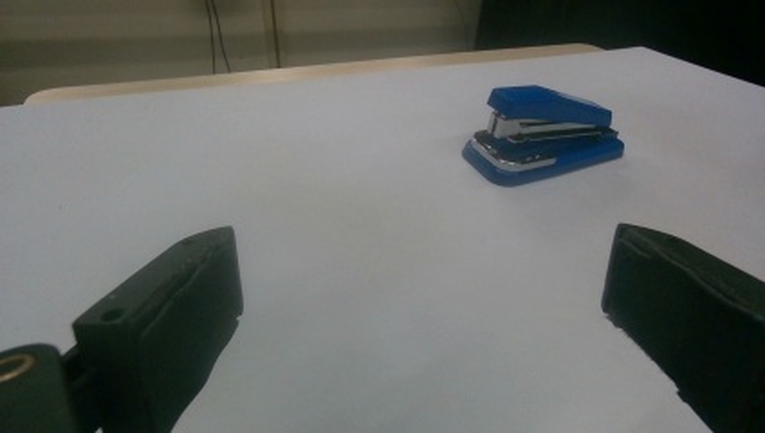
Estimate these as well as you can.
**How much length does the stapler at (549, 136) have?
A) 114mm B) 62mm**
A

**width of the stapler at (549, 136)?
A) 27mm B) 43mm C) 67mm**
C

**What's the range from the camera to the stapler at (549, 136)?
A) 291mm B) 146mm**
A

